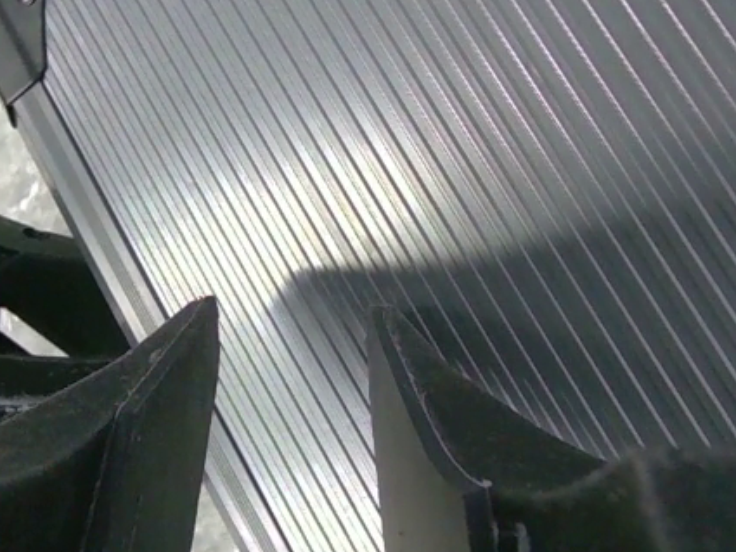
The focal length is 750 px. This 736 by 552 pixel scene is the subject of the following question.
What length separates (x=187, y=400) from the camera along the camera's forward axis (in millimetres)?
111

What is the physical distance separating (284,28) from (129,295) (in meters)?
0.076

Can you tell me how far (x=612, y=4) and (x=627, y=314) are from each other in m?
0.056

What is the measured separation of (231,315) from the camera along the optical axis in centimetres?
17.6

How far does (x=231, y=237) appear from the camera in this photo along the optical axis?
0.172 m

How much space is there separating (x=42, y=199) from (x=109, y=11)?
7.61 inches

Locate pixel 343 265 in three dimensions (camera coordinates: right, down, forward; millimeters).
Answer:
(-6, -2, 163)

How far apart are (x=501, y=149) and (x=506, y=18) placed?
2.4cm

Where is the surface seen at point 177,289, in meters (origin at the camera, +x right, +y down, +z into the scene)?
(-0.046, 0.003, 0.180)

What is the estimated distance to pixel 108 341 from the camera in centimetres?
27.4

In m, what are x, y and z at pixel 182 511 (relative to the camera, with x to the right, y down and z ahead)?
(-0.027, 0.034, 0.109)

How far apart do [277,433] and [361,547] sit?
0.032 metres

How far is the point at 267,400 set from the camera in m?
0.177

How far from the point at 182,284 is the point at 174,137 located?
35 mm

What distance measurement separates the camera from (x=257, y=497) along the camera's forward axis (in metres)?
0.182

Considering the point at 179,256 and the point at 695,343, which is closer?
the point at 695,343

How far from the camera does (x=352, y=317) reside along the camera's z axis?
0.543ft

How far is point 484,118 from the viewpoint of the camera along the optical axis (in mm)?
145

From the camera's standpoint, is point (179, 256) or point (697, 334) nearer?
point (697, 334)

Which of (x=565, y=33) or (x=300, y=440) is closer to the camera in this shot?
(x=565, y=33)

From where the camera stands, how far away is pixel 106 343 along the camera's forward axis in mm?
275
